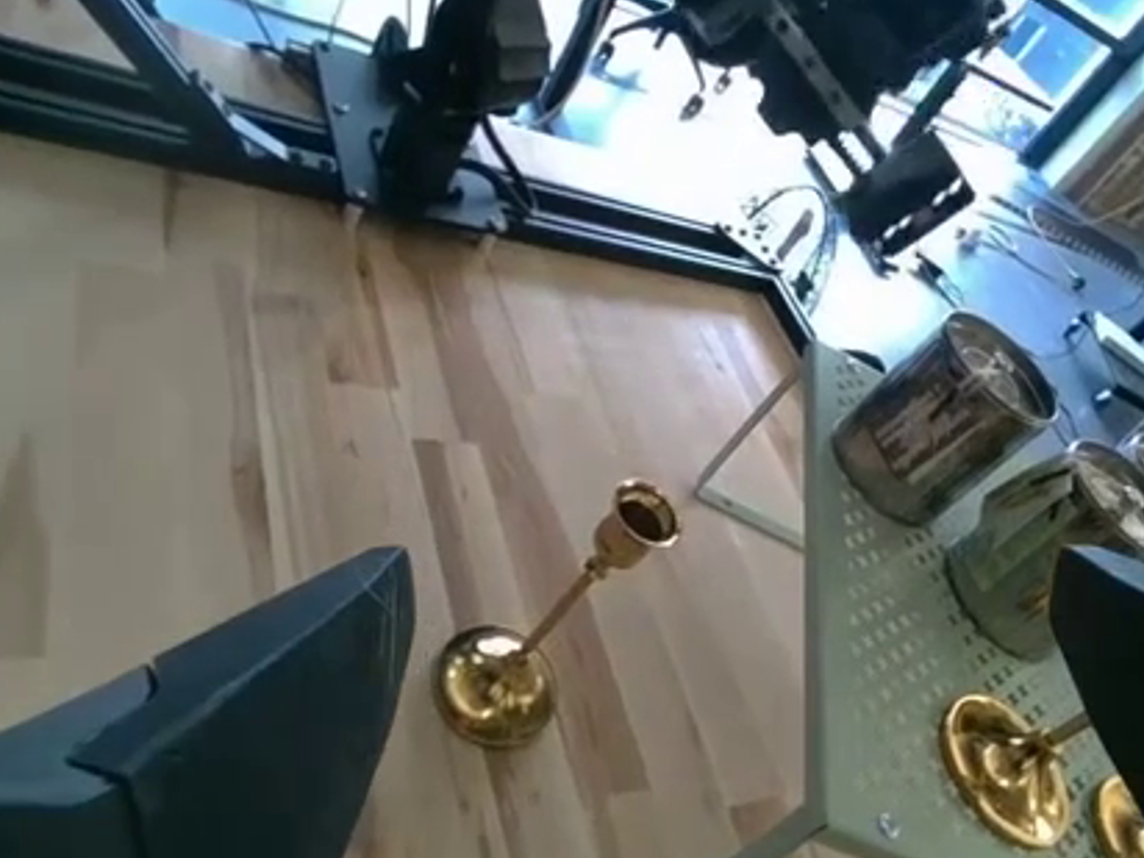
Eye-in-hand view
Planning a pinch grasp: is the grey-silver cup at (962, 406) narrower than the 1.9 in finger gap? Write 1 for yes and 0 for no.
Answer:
0
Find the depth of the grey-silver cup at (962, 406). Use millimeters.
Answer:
The grey-silver cup at (962, 406) has a depth from the camera of 434 mm.
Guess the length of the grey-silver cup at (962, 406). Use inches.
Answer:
At full length, the grey-silver cup at (962, 406) measures close to 4 in.
